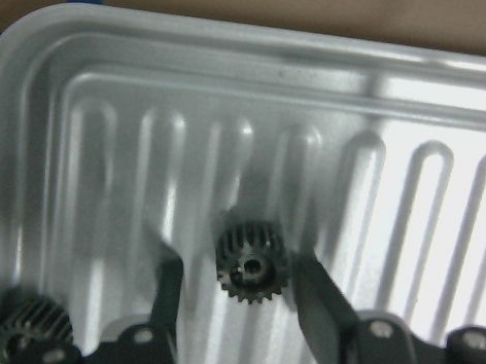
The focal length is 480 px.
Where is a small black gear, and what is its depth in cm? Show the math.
Position in the image: (251, 255)
Edges: (252, 222), (252, 301)
Apparent span = 301 − 222 = 79 px
Physical span ≈ 2.3 cm
Depth = focal length × physical span ÷ apparent span = 480 × 2.3 ÷ 79 = 14.0 cm
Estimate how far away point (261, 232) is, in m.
0.145
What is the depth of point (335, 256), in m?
0.150
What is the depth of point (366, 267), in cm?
15.1
